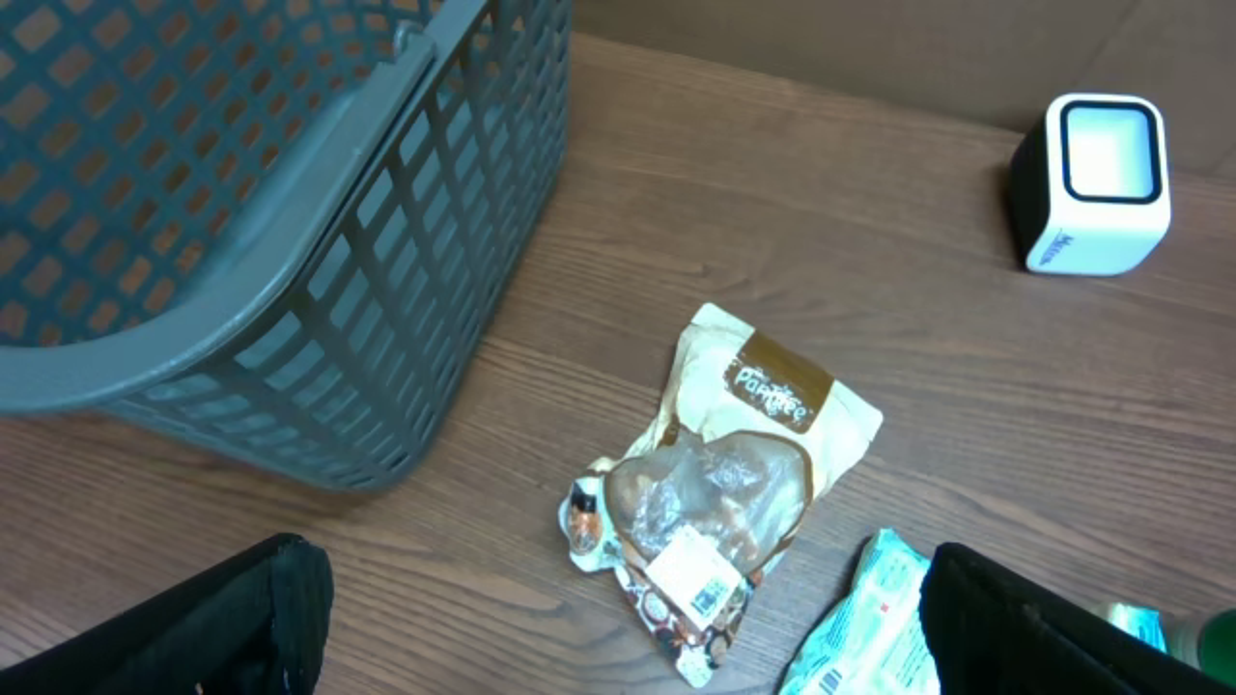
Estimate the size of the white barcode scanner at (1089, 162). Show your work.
True size ≈ 14.0 cm
Edges: (1089, 95), (1089, 275)
Size in the image = 275 − 95 = 180 px
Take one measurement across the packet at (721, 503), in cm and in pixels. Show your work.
True size ≈ 12.1 cm
Edges: (633, 444), (785, 546)
Size in the image = √((785 − 633)² + (546 − 444)²) = 183 px
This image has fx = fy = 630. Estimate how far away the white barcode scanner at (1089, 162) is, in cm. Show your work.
Depth = focal length × true size ÷ size in the image = 630 × 14.0 ÷ 180 = 49.0 cm
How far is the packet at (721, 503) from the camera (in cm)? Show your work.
Depth = focal length × true size ÷ size in the image = 630 × 12.1 ÷ 183 = 41.7 cm
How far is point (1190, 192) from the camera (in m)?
0.558
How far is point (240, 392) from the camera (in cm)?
23.4
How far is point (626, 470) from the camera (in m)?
0.405
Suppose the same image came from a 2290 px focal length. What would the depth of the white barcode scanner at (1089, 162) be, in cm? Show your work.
Depth = focal length × true size ÷ size in the image = 2290 × 14.0 ÷ 180 = 178.1 cm
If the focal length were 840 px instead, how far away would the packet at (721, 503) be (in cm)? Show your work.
Depth = focal length × true size ÷ size in the image = 840 × 12.1 ÷ 183 = 55.5 cm
